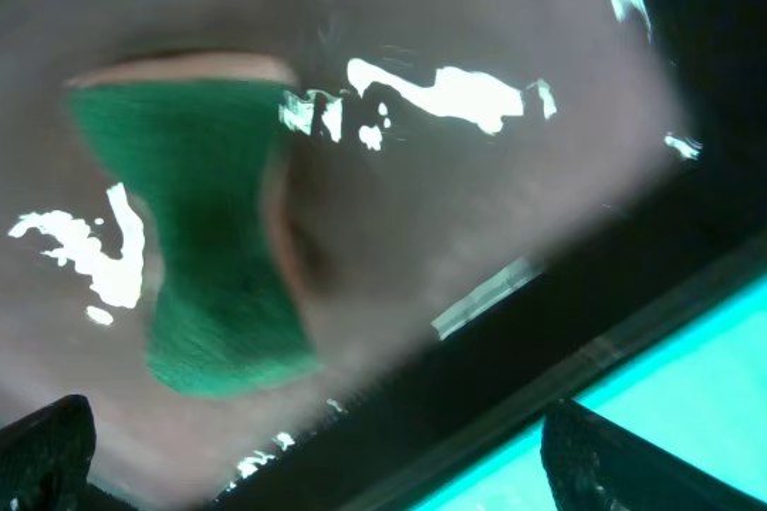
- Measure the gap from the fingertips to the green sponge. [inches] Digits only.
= 1.9
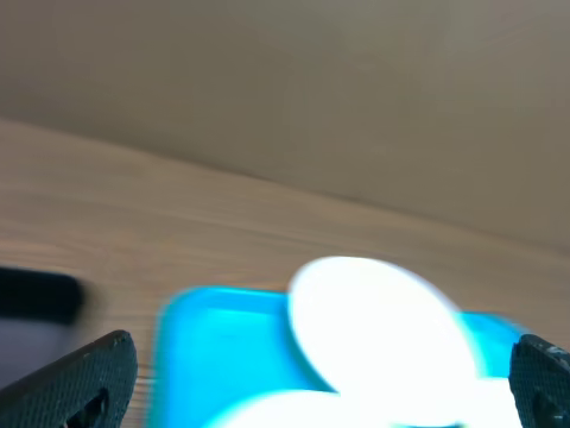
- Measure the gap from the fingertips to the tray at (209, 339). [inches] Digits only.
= 9.7
